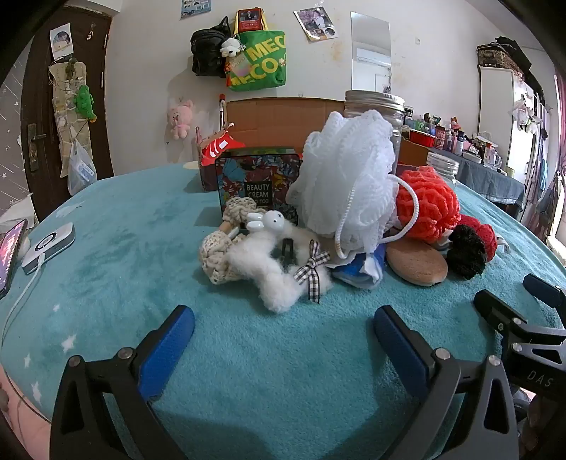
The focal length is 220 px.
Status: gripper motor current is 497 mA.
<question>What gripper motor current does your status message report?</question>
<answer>The reported gripper motor current is 497 mA.</answer>
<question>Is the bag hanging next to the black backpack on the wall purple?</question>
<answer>No, the bag hanging next to the black backpack is green with yellow.</answer>
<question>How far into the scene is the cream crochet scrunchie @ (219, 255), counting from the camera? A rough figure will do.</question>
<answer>~5 inches.</answer>
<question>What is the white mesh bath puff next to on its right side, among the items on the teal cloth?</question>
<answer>A red scrunched puff</answer>
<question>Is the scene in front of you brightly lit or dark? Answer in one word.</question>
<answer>Bright</answer>
